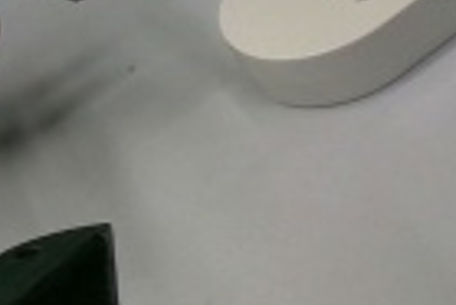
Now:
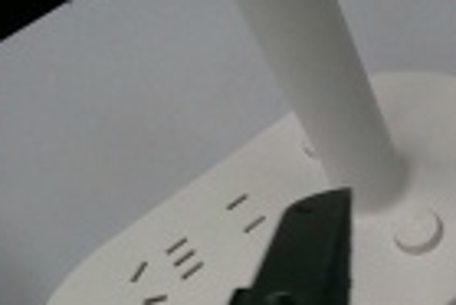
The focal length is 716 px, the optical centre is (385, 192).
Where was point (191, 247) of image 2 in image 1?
out of view
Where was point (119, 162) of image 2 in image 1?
out of view
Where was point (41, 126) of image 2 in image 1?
out of view
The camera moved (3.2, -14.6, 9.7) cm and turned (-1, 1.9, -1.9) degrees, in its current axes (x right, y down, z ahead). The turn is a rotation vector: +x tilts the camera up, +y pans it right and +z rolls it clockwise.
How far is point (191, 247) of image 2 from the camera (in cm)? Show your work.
In image 1: out of view, so can't triangulate
Estimated depth ~ 23.4 cm
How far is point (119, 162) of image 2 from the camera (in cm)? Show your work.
In image 1: out of view, so can't triangulate
Estimated depth ~ 31.2 cm
